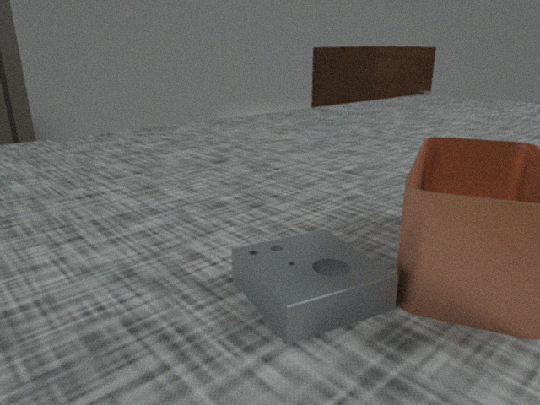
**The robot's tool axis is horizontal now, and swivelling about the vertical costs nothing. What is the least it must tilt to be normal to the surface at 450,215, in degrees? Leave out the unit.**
0

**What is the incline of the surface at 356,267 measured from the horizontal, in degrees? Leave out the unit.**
0

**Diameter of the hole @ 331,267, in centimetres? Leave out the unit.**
2.2

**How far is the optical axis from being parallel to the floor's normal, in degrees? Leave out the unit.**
71

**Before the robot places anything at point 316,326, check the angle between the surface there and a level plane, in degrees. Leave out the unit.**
90

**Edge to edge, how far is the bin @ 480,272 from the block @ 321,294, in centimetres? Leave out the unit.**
0.4

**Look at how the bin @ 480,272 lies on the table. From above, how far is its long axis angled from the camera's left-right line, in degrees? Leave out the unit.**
67

